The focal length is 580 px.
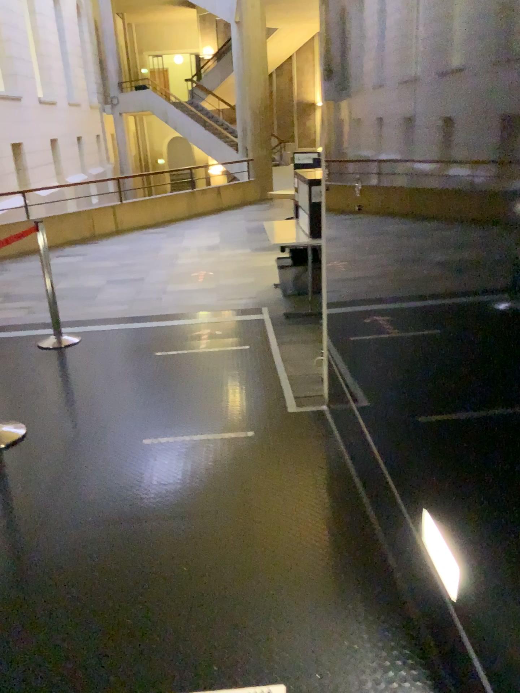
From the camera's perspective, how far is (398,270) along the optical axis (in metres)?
1.77

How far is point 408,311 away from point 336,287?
0.83m

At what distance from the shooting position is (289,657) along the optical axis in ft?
5.45

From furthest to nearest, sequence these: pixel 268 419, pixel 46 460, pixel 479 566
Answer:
pixel 268 419
pixel 46 460
pixel 479 566

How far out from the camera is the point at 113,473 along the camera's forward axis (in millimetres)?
2713

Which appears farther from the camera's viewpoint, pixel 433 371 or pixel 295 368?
pixel 295 368

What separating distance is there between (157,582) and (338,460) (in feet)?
3.57

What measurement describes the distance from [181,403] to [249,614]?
1795mm

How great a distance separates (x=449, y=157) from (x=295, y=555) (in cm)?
149

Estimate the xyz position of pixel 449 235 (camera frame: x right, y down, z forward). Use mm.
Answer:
(421, -228, 1272)

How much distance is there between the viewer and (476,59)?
1.07 metres

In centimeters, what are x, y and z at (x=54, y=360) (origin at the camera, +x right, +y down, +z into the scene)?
(-156, 16, 440)

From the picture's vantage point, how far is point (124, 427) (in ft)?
10.5

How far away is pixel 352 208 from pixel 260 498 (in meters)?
1.26

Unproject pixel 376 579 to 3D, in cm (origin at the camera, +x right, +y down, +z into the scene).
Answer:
(40, 82, 196)

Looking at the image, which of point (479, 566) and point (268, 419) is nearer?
point (479, 566)

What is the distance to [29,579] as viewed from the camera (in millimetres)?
2041

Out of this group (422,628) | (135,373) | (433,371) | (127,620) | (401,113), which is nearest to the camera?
(433,371)

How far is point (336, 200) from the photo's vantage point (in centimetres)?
239

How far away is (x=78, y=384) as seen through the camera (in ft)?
12.7

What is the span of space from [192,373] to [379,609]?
2380mm

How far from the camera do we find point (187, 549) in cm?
217

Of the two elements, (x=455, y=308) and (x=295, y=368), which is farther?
(x=295, y=368)
